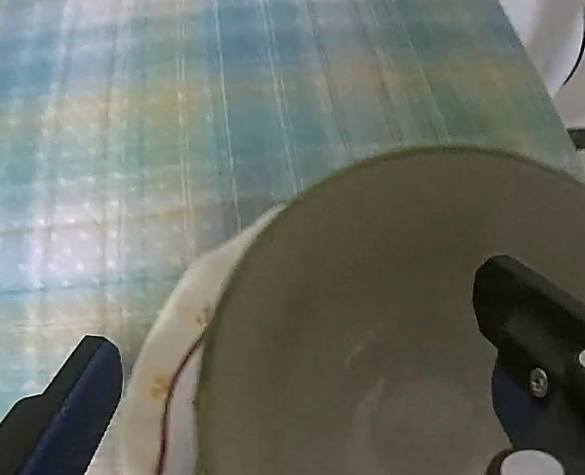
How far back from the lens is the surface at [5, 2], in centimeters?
~33.5 centimeters
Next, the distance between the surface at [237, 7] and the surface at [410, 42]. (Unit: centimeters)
~11.9 centimeters
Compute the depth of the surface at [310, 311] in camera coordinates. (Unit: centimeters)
~12.4 centimeters
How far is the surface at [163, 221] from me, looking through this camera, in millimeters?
~263 millimeters
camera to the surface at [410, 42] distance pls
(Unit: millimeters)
~325 millimeters
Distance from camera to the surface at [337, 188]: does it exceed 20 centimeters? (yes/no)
no
